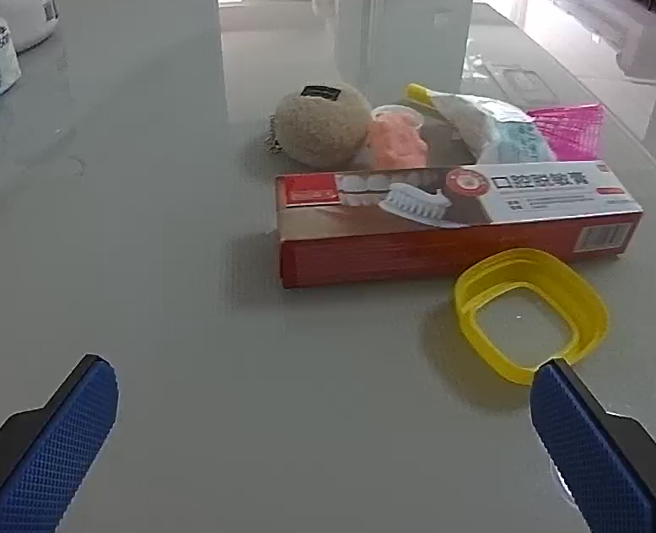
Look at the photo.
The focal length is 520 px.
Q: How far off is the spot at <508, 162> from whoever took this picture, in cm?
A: Maybe 31.3 centimeters.
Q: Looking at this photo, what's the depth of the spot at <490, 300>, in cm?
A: Roughly 26.4 centimeters.
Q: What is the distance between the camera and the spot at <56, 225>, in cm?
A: Around 30.2 centimeters.
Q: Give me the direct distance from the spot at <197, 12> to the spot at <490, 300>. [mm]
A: 539 millimeters
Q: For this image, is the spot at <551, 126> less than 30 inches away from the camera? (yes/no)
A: Yes
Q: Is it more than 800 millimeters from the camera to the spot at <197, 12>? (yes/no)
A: No
